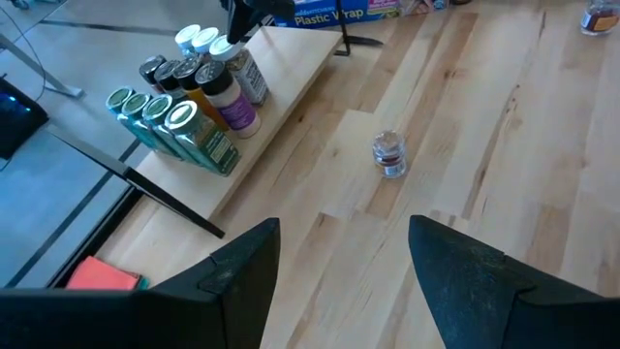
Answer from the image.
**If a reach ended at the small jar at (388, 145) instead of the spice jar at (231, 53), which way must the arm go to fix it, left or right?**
left

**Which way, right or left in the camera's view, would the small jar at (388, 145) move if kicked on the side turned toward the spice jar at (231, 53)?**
right

